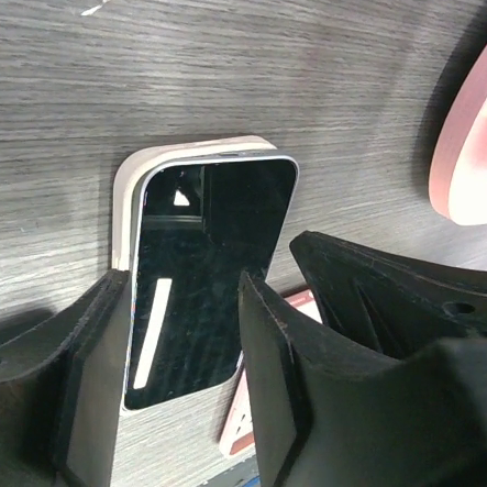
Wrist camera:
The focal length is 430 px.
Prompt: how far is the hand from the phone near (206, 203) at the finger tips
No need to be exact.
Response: roughly 0.04 m

